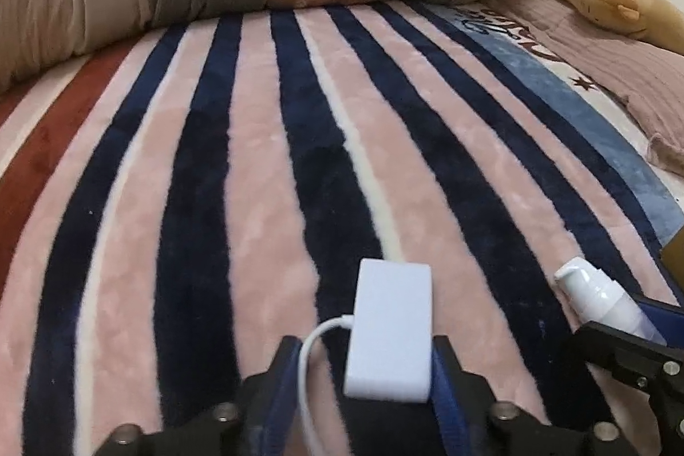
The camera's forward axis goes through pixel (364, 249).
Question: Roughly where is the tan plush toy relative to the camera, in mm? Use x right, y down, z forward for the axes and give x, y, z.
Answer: (306, -312, 265)

